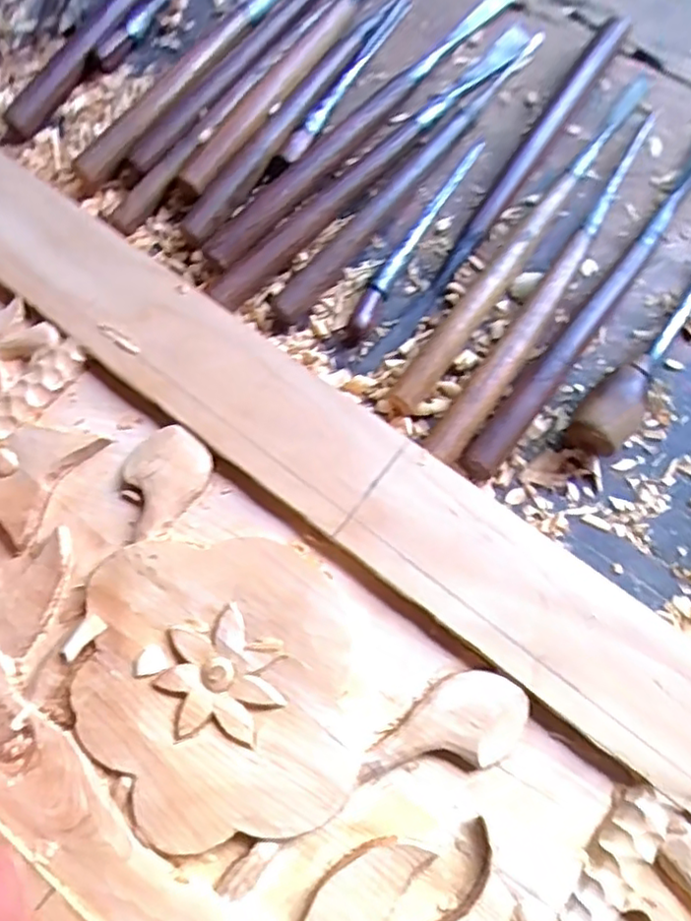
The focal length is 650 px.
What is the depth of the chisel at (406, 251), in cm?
35.4
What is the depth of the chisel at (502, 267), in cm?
34.5
